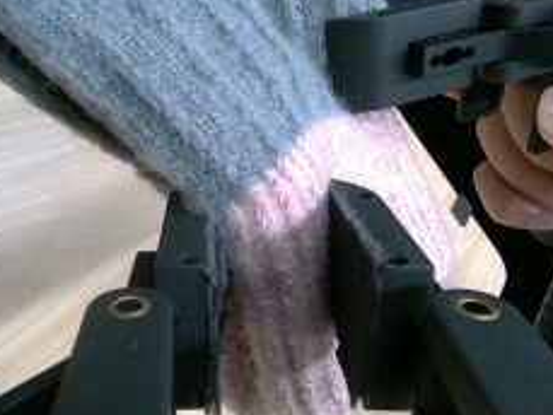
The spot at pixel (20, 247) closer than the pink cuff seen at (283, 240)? No
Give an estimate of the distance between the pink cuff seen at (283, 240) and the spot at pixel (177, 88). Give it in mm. Close to 31 mm.
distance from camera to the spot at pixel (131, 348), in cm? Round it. 6 cm or so.
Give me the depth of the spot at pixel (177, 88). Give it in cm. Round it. Roughly 8 cm from the viewpoint.
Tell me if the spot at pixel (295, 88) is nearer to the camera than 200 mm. Yes
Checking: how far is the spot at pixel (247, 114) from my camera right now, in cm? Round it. Close to 9 cm.
